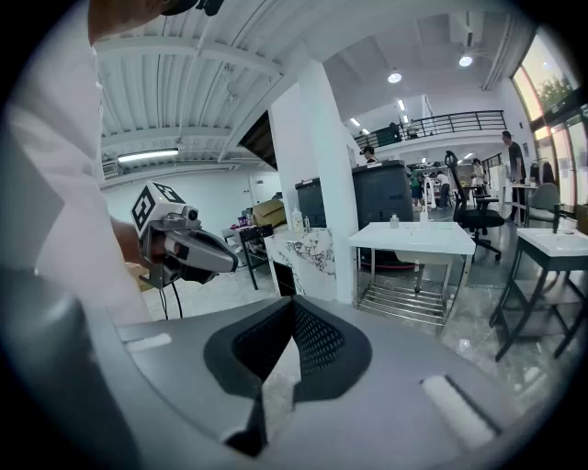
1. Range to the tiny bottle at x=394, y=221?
Approximately 94.2 cm.
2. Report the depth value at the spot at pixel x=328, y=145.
That's 106.8 cm.
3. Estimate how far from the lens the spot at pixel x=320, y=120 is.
Somewhere near 104.8 cm.
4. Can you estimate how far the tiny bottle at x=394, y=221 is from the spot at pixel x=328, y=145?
Close to 83.5 cm.
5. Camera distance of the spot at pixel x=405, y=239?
Looks like 68.5 cm.
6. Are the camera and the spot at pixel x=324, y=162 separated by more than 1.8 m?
nope
